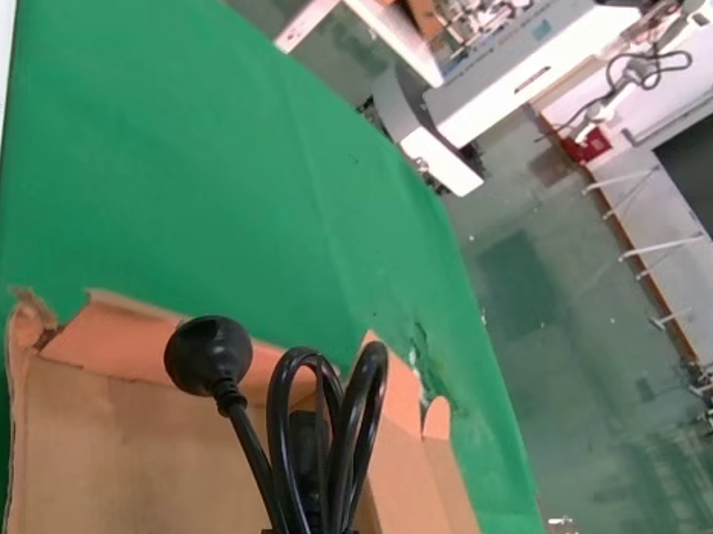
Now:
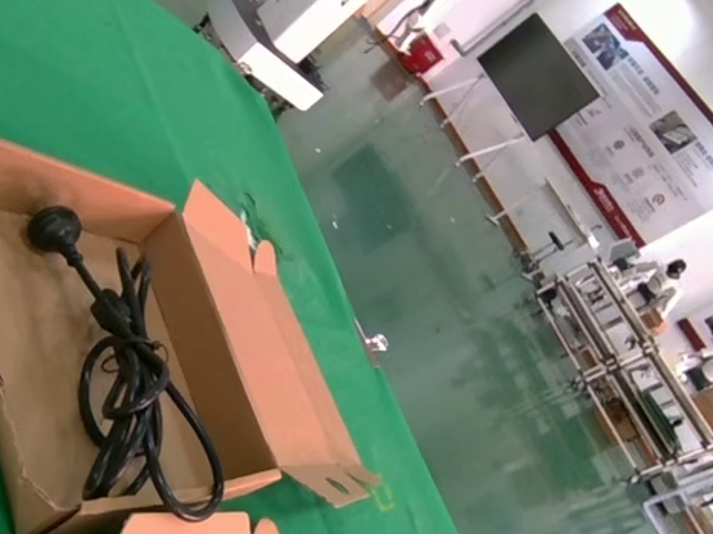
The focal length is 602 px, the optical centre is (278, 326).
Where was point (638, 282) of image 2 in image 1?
out of view
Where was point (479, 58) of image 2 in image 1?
[655, 150]
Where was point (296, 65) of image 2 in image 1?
[458, 150]
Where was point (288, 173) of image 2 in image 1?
[463, 293]
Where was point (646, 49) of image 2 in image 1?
out of view
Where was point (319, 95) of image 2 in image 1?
[479, 182]
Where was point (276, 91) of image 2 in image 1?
[433, 174]
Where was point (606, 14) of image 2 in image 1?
out of view
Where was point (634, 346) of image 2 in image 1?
out of view
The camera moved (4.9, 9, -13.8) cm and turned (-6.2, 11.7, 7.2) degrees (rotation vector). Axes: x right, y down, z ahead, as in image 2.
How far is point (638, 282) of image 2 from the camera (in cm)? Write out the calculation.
Match in image 1: out of view, so can't triangulate
Estimated depth ≈ 600.1 cm
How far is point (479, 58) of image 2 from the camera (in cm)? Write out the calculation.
Match in image 1: (655, 150)
Lens distortion: small
With the camera's turn undone = (655, 150) rotated by (6.2, -11.7, -7.2) degrees = (486, 61)
Shift in x = 486 - 479 = 7 px, too small to triangulate
Estimated depth ≈ 723.8 cm
